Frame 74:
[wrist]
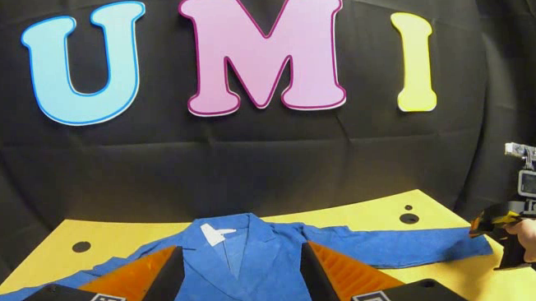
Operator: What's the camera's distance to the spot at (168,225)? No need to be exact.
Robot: It's 658 millimetres away.
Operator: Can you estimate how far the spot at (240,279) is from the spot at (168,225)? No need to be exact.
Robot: 325 millimetres
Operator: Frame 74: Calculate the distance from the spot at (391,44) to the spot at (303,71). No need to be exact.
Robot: About 280 millimetres.
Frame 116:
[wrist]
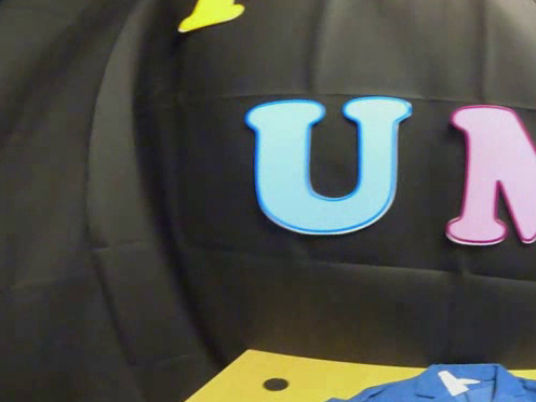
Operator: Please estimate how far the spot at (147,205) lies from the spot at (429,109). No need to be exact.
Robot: Somewhere around 733 millimetres.
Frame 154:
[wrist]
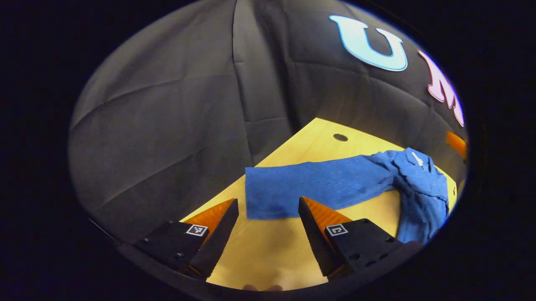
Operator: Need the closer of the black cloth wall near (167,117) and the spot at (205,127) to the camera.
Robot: Going with the black cloth wall near (167,117).
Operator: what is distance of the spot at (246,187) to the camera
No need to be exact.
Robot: It's 254 millimetres away.
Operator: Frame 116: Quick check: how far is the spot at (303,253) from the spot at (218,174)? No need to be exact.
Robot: Just about 291 millimetres.
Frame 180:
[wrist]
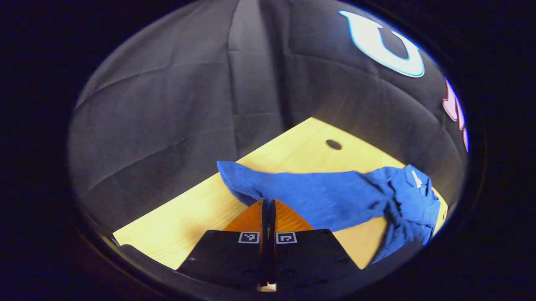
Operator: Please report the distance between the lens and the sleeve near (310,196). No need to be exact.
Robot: Close to 227 millimetres.
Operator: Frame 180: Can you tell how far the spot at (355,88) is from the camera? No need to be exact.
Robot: Around 335 millimetres.
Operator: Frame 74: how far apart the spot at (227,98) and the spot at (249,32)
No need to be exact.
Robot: Estimated: 175 millimetres.
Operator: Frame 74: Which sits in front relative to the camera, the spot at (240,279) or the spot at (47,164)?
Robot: That's the spot at (240,279).
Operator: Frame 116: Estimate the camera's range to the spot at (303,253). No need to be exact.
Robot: The depth is 729 millimetres.
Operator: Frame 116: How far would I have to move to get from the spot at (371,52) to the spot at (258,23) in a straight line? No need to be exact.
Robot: That's roughly 305 millimetres.
